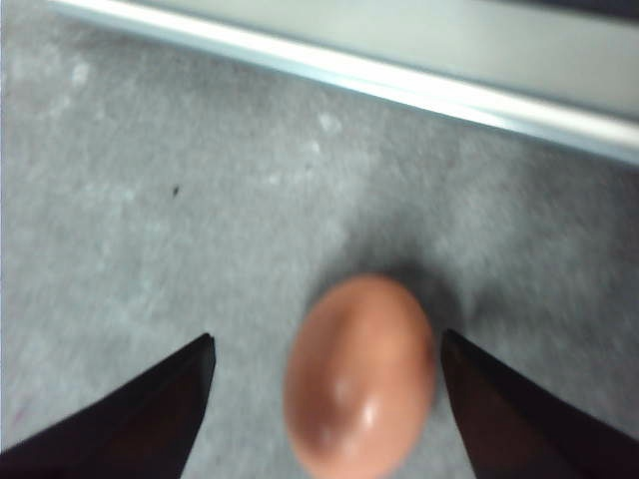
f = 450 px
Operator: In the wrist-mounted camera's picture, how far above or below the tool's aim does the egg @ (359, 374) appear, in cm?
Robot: down by 0.5 cm
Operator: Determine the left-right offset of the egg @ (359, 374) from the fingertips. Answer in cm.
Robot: right by 0.8 cm
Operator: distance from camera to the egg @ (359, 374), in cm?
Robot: about 12.0 cm
